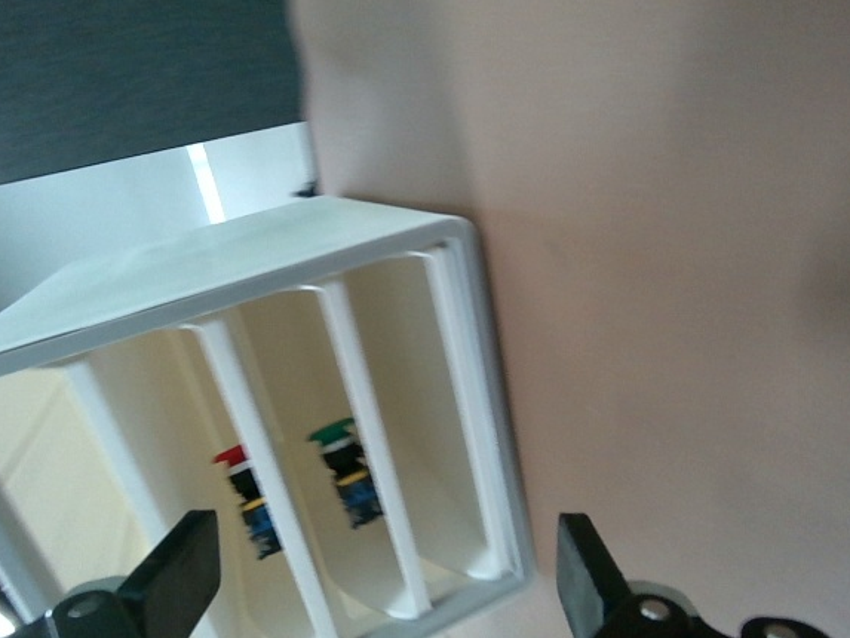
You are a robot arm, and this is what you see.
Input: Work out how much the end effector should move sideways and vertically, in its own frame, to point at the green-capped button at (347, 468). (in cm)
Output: Shift 4.7 cm to the left and 6.6 cm down.
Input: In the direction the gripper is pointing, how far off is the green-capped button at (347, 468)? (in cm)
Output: The green-capped button at (347, 468) is 25.9 cm ahead.
